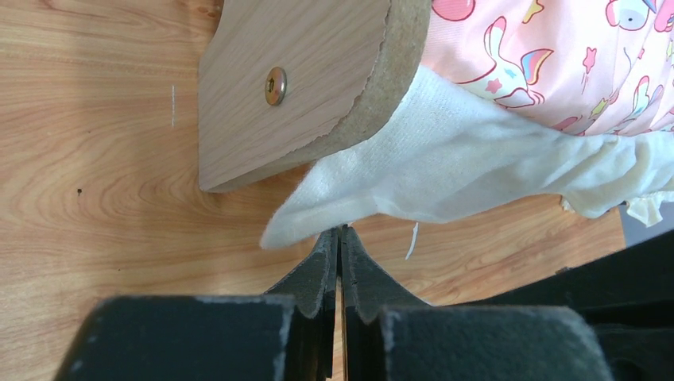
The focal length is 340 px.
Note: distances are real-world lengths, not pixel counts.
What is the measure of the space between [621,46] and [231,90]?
16.2cm

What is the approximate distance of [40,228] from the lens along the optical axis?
0.472 feet

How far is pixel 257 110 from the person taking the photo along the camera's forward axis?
0.122 m

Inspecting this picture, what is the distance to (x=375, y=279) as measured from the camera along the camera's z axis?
0.292 feet

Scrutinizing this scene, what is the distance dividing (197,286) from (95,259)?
1.87 inches

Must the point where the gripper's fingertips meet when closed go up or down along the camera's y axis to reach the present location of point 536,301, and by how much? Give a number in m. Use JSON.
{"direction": "down", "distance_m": 0.023}

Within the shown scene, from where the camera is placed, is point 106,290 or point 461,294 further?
point 461,294

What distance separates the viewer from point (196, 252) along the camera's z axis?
0.591ft

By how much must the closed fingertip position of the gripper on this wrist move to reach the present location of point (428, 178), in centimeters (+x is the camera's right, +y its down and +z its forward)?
(4.4, -2.5, 2.5)

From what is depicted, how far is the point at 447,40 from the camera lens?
0.345ft

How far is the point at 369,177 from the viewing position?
0.118 metres

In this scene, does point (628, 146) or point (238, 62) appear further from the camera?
point (628, 146)

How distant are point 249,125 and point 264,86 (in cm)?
1.7

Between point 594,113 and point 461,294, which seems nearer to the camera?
point 594,113

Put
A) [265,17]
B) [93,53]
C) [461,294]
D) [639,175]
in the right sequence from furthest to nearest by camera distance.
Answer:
[461,294], [639,175], [93,53], [265,17]

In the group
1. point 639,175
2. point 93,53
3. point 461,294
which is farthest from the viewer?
point 461,294

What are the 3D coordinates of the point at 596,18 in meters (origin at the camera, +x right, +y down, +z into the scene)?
(0.092, -0.064, 0.124)

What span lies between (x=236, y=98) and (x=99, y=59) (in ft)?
0.268

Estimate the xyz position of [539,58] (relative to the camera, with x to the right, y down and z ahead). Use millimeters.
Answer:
(71, -49, 122)

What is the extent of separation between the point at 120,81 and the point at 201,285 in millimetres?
110

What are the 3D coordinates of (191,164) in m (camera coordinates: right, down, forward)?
(-0.081, -0.016, 0.184)

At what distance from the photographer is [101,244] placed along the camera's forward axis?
0.156 meters

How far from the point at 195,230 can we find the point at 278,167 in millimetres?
88

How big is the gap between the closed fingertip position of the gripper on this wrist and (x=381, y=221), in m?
0.115

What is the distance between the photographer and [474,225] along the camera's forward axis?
334 millimetres

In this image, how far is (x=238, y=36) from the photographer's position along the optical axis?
139 millimetres

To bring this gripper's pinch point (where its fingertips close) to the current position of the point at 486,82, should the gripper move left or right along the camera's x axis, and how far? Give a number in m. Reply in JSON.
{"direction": "right", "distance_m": 0.048}
